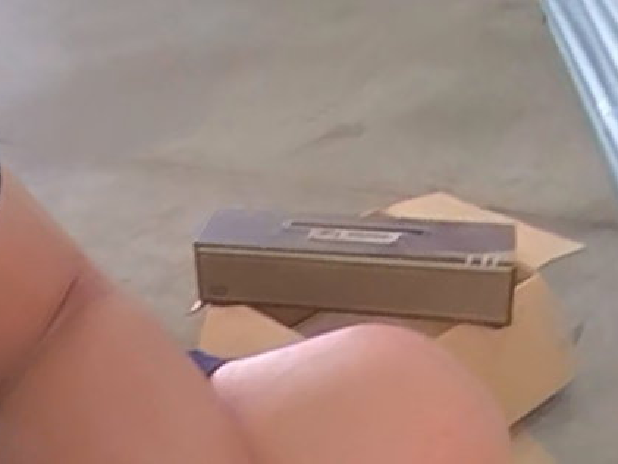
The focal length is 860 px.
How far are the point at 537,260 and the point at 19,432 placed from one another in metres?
0.921

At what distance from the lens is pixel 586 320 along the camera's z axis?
126.9 centimetres

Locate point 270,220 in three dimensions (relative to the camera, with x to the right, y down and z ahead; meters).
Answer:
(-0.049, -0.014, 1.109)

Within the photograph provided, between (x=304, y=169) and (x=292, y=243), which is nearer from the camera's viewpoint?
(x=292, y=243)

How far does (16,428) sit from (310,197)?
142.3cm

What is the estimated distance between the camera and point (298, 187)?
1775 mm

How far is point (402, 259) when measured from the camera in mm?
1017

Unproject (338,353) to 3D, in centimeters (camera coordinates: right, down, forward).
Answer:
(1.3, 5.3, 37.8)

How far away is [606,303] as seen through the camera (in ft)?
4.246

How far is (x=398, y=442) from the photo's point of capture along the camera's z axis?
353 millimetres

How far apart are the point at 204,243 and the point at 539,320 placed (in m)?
0.432

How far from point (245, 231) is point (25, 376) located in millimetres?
761

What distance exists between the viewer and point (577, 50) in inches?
103.30

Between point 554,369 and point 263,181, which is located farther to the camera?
point 263,181

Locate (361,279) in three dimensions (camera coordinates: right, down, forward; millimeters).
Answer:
(63, 57, 1037)

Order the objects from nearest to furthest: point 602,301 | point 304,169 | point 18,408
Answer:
point 18,408 → point 602,301 → point 304,169

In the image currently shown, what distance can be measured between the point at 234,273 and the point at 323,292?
0.114 m

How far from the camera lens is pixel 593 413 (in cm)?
103.2

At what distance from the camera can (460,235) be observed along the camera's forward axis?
1037mm

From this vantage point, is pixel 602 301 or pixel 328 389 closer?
pixel 328 389

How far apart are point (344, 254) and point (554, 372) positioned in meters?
0.298

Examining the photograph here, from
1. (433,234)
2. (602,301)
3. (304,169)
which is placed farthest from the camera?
(304,169)

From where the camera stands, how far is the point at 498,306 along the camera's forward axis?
984 millimetres
